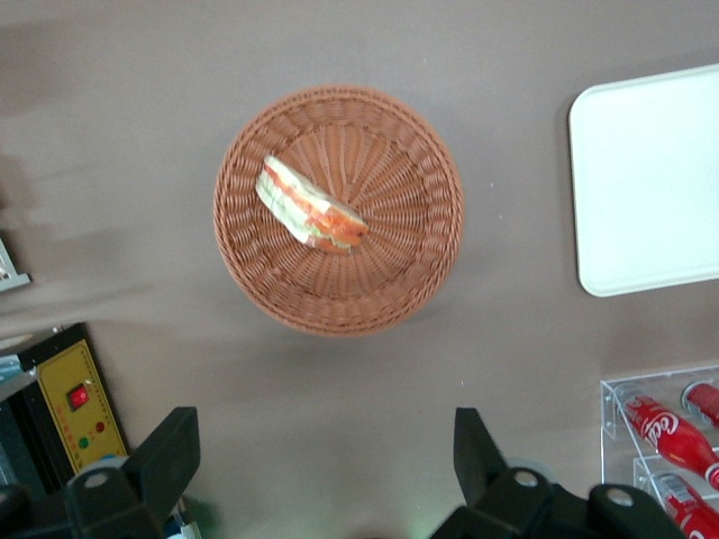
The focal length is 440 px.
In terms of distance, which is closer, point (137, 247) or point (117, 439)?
point (137, 247)

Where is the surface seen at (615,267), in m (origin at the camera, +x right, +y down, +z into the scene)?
(0.335, -0.010, 0.575)

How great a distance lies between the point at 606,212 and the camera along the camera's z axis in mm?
560

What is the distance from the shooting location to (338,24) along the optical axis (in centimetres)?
51.5

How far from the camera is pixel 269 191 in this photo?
0.517 meters

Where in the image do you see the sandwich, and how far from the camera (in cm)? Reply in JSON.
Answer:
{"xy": [309, 204], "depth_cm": 47.9}

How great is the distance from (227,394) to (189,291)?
159 millimetres

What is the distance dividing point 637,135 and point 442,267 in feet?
0.971

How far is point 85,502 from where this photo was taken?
97 mm

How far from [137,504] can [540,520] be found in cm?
8.7

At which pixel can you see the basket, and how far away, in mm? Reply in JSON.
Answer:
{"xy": [337, 286], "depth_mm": 574}

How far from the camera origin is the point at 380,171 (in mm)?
542

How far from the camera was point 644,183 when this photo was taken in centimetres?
55.1

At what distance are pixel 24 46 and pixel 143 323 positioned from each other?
365mm

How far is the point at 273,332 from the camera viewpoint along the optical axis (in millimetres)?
602

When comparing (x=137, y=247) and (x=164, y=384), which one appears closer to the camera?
(x=137, y=247)

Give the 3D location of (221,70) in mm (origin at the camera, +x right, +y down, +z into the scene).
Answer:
(-171, -250, 527)

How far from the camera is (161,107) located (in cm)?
53.6
